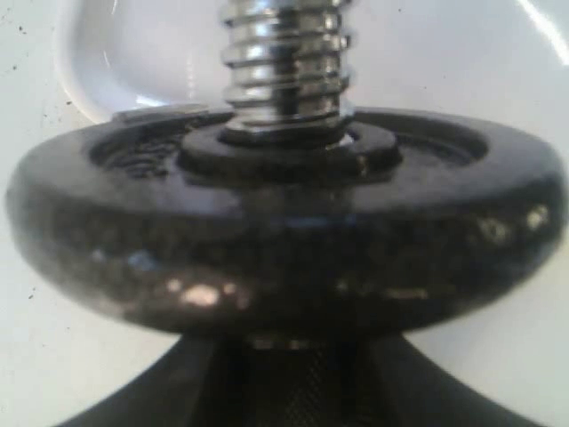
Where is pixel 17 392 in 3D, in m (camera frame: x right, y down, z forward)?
(-0.095, 0.071, 0.158)

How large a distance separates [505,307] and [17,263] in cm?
20.2

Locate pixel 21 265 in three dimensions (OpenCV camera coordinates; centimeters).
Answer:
(-9.4, 2.6, 16.0)

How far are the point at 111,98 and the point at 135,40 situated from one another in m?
0.026

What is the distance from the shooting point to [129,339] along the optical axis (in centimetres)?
16.8

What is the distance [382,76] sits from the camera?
0.579ft

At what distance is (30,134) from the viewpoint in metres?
0.154

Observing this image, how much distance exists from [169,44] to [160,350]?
12.0 cm

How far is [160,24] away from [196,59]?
19 mm

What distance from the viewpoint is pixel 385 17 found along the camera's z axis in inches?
6.80

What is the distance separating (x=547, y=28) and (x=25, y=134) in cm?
19.8

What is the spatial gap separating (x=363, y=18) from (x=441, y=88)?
0.042m

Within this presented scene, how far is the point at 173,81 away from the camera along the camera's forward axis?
0.569 feet

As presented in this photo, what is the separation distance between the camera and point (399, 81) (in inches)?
6.95

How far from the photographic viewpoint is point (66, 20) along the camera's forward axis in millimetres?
158

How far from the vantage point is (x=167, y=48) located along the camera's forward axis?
6.88 inches

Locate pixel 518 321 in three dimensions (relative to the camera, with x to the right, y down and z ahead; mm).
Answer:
(106, 57, 199)

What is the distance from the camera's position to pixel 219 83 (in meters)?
0.176
